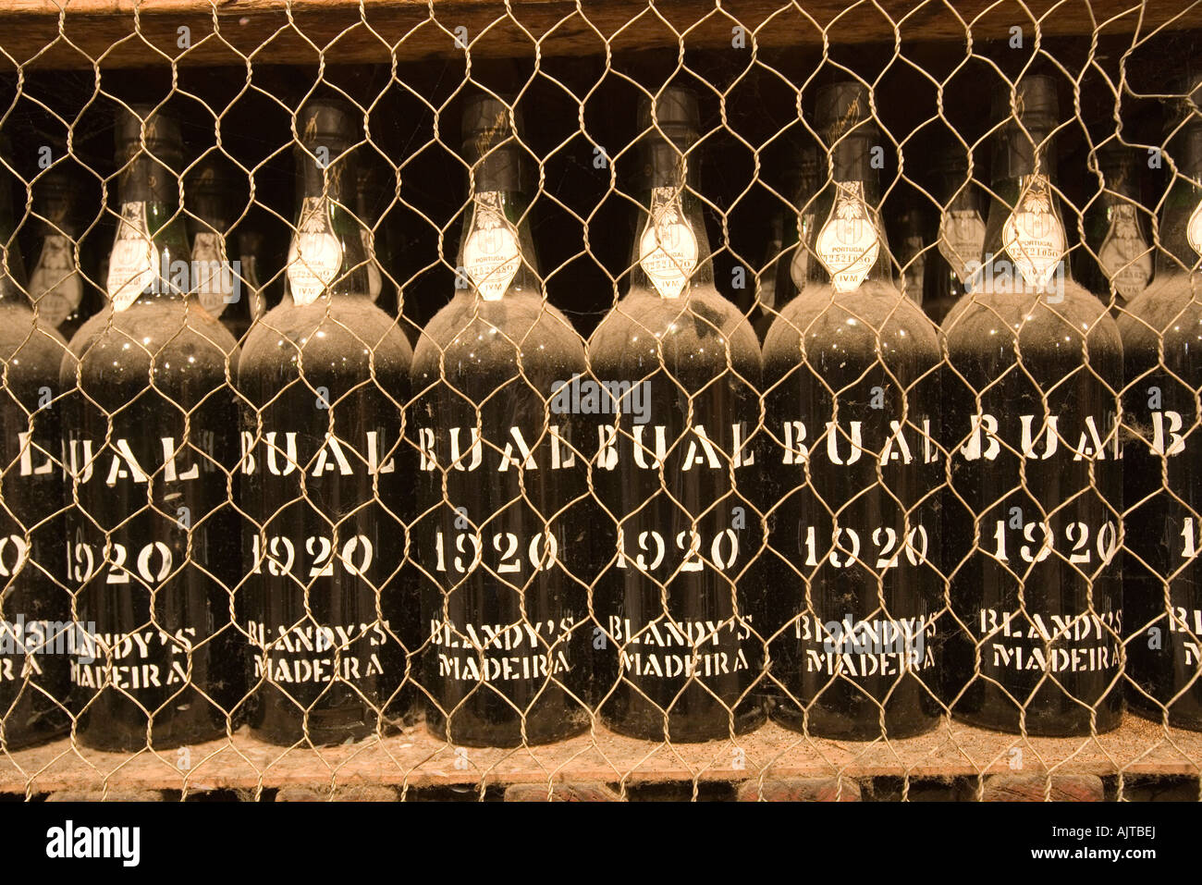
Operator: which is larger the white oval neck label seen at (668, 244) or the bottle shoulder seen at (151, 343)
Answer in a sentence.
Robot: For the white oval neck label seen at (668, 244) versus the bottle shoulder seen at (151, 343), the larger object is the bottle shoulder.
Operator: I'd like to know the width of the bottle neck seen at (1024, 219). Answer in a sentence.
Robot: To grasp the bottle neck seen at (1024, 219), the gripper must open about 3.4 centimetres.
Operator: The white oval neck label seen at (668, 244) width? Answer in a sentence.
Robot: Edge to edge, the white oval neck label seen at (668, 244) spans 2.6 centimetres.
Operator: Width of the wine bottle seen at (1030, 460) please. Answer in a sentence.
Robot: The width of the wine bottle seen at (1030, 460) is 7.1 centimetres.
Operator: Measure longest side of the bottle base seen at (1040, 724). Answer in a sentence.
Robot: Tip to tip, the bottle base seen at (1040, 724) measures about 7.1 centimetres.
